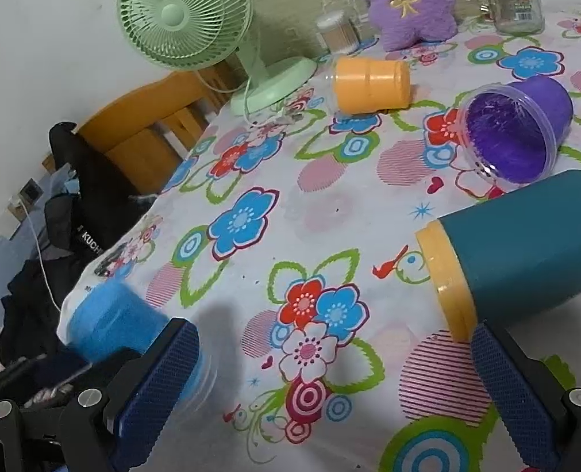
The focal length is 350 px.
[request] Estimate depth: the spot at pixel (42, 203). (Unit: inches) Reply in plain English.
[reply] The spot at pixel (42, 203) appears at a camera distance of 45.5 in.
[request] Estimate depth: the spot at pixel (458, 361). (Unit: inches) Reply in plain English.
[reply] The spot at pixel (458, 361) appears at a camera distance of 6.5 in.
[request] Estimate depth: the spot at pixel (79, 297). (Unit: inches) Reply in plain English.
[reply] The spot at pixel (79, 297) appears at a camera distance of 22.7 in.
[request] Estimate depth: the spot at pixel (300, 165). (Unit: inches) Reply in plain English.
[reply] The spot at pixel (300, 165) appears at a camera distance of 14.6 in.
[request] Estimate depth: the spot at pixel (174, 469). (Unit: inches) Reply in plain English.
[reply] The spot at pixel (174, 469) appears at a camera distance of 8.0 in.
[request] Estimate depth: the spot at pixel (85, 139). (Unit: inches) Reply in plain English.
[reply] The spot at pixel (85, 139) appears at a camera distance of 37.5 in.
